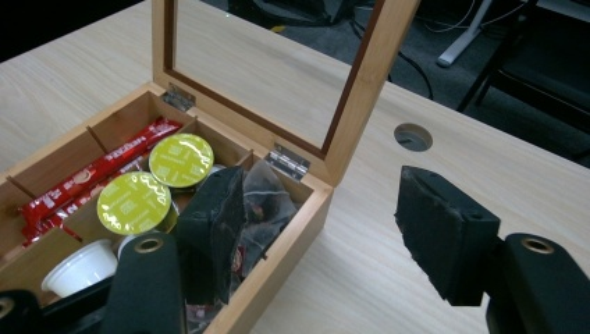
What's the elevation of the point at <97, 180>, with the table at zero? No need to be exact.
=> around 0.06 metres
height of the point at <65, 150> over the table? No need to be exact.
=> around 0.07 metres
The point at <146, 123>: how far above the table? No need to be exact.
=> around 0.04 metres
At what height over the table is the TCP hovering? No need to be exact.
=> around 0.19 metres
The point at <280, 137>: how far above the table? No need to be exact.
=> around 0.09 metres
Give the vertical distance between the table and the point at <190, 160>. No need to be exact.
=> around 0.07 metres
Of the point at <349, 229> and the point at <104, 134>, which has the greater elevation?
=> the point at <104, 134>
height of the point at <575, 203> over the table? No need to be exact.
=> around 0.00 metres
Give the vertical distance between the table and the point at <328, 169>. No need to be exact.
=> around 0.08 metres
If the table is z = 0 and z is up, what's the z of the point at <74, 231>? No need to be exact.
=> around 0.06 metres
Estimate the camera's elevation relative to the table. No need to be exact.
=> around 0.29 metres
